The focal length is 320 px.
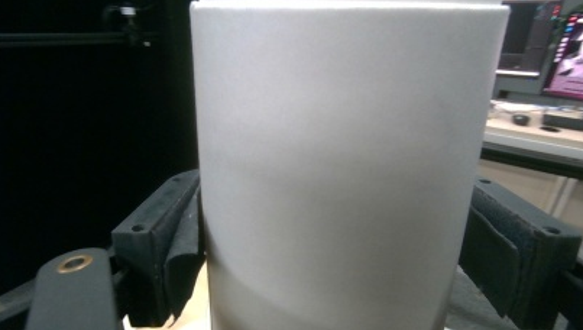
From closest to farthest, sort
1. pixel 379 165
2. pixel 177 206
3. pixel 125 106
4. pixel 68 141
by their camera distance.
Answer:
pixel 379 165 → pixel 177 206 → pixel 68 141 → pixel 125 106

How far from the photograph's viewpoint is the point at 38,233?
2.951ft

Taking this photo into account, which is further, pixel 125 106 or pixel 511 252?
pixel 125 106

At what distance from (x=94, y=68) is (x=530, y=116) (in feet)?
5.791

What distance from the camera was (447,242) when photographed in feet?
0.220

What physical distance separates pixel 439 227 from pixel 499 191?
2.9cm

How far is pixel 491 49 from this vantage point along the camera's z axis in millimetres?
54

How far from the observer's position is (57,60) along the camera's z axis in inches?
33.69

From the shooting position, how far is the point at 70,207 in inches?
38.09

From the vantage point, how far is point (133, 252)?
6.4 cm

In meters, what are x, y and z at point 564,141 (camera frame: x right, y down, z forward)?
(1.030, -0.090, 1.161)

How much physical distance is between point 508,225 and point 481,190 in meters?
0.012

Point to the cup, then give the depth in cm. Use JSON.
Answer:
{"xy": [345, 171], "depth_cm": 5.4}

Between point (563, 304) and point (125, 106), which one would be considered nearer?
point (563, 304)

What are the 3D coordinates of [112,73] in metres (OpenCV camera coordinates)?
(-0.578, -0.296, 1.016)

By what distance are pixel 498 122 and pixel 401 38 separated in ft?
5.168

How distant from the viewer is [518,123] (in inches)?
52.34

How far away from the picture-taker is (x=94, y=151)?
101.0 centimetres
